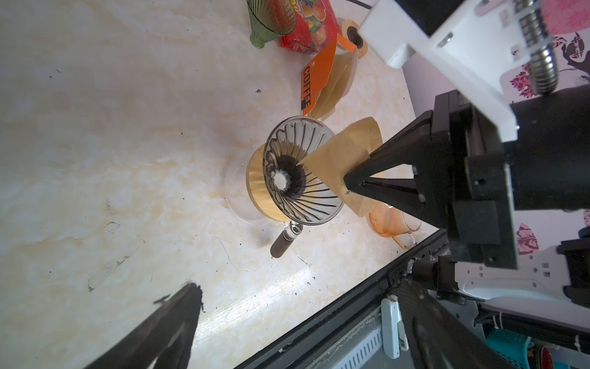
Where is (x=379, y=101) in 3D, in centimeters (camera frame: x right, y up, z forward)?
(25.4, 23.2, 61.4)

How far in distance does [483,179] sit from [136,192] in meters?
0.358

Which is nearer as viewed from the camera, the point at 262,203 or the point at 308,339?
the point at 262,203

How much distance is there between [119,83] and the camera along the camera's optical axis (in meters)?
0.297

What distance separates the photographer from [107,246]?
0.877ft

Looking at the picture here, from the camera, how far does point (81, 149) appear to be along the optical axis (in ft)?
0.877

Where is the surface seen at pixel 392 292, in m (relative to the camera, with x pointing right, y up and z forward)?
(0.228, -0.234, 0.494)

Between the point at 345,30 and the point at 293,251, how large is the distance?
535mm

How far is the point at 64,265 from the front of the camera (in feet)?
0.811

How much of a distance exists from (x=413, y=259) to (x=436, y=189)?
1.687ft

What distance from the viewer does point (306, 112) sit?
17.39 inches

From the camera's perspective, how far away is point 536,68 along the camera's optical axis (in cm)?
9.6

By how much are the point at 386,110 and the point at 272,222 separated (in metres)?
0.481

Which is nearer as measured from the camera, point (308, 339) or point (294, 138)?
point (294, 138)

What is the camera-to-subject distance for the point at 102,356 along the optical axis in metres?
0.059

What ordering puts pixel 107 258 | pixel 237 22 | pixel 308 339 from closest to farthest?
pixel 107 258 → pixel 308 339 → pixel 237 22

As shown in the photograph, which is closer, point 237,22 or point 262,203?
point 262,203

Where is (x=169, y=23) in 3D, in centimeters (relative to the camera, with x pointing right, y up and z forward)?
(-20.8, 24.9, 34.2)

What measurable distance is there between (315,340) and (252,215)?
0.241 meters

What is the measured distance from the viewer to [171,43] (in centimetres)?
33.9

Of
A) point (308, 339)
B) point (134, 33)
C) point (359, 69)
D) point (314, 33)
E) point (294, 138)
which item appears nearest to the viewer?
point (294, 138)

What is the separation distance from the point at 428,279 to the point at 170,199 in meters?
0.555

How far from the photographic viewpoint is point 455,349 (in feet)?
0.207
